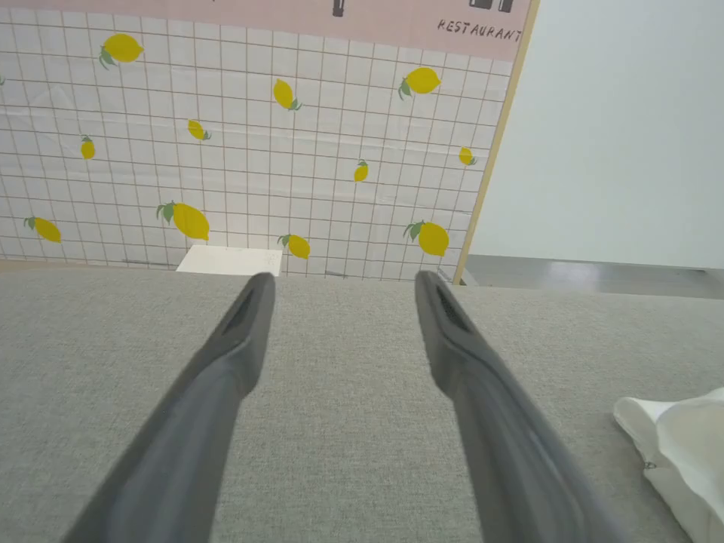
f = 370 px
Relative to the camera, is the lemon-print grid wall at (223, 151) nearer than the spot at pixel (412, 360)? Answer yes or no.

no

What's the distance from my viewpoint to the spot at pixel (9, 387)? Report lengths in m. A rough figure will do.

0.23 m, roughly.

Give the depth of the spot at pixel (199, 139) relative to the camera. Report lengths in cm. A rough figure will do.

Somewhere near 76 cm.

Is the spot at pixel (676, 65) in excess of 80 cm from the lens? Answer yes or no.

yes

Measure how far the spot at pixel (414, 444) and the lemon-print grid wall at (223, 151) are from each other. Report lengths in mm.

Close to 739 mm.

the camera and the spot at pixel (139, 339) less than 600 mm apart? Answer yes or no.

yes

